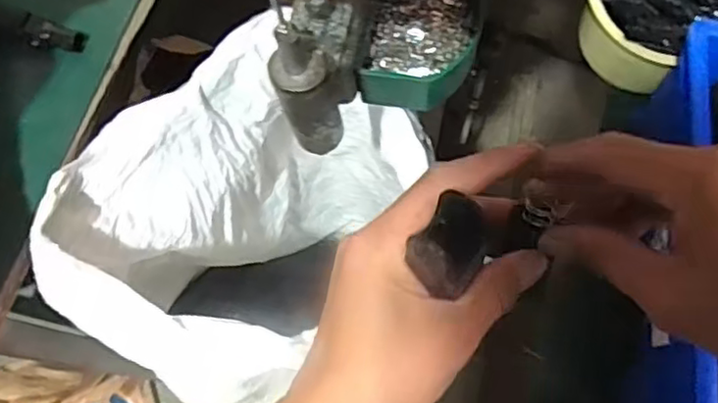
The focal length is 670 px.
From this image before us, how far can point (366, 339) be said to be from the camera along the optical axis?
0.884ft

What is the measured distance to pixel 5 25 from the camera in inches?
23.29

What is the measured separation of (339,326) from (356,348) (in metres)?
0.012

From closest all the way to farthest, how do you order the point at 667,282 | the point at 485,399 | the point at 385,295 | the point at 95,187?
the point at 667,282 → the point at 385,295 → the point at 95,187 → the point at 485,399

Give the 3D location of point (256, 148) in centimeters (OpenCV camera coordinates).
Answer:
(-10.9, -5.7, 72.2)

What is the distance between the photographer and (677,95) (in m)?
0.466

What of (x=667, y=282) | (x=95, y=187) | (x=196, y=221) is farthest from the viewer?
(x=196, y=221)

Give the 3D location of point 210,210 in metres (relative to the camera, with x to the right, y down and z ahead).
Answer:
(-0.152, 0.009, 0.698)

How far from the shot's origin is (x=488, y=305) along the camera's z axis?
281 millimetres

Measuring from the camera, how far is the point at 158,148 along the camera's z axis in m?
0.629

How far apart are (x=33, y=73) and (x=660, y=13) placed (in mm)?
529

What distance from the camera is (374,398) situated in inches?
10.61

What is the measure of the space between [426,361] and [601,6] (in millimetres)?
347

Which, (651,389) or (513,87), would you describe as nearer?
(651,389)

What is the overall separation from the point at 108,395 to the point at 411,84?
88.6cm

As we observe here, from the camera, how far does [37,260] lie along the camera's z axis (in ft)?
1.758

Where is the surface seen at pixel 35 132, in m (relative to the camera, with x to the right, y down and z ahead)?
(-0.285, -0.061, 0.608)

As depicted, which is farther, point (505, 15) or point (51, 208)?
point (505, 15)

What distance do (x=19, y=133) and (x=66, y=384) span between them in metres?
0.547

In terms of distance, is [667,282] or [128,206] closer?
[667,282]

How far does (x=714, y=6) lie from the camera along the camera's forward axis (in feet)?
1.586

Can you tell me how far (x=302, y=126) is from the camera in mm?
471

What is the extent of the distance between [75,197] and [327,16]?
0.973 feet
